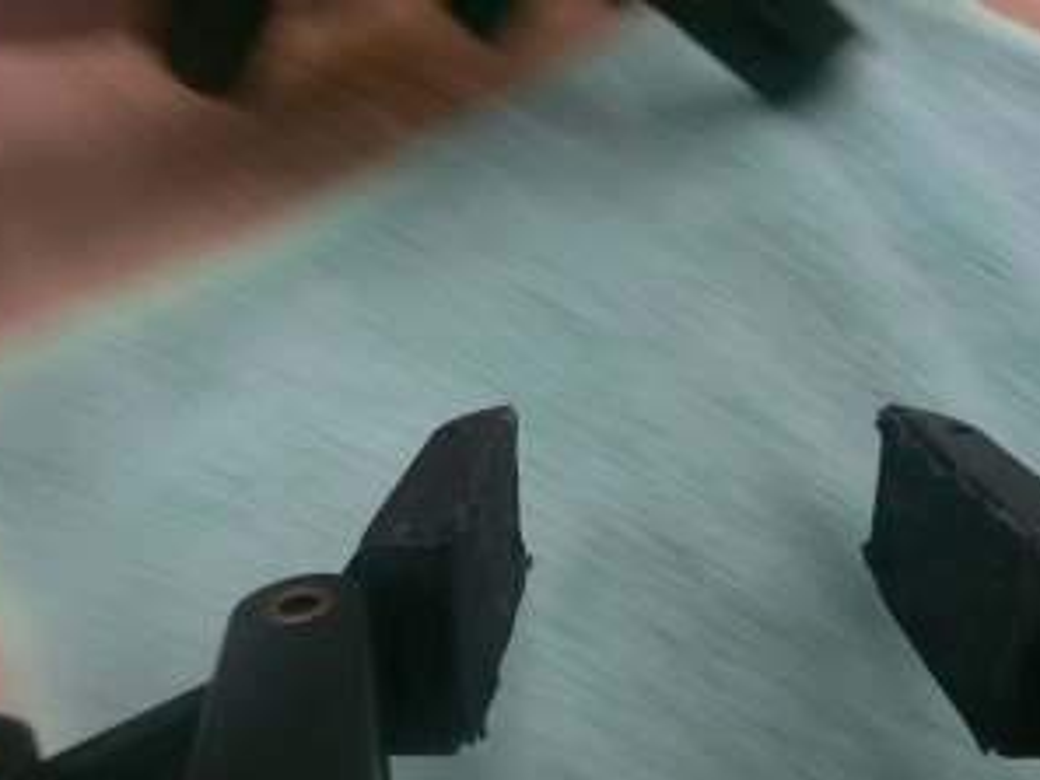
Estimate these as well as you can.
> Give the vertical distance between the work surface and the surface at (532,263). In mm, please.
0
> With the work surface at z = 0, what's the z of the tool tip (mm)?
16
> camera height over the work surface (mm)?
116
